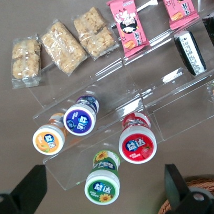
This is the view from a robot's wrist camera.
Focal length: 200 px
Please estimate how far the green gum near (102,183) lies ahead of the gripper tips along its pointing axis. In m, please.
Approximately 0.141 metres.
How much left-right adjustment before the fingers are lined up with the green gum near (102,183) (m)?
0.017 metres to the left.
